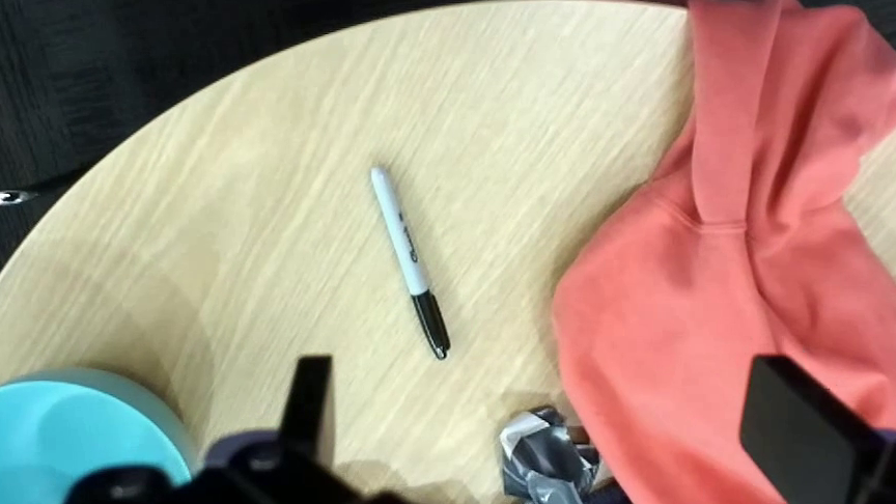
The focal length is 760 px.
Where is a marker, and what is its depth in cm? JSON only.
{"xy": [417, 285], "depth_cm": 48.7}
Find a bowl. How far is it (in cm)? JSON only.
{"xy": [67, 422], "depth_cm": 52.9}
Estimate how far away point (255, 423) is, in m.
0.530
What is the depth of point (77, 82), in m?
1.152
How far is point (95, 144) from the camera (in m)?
1.182
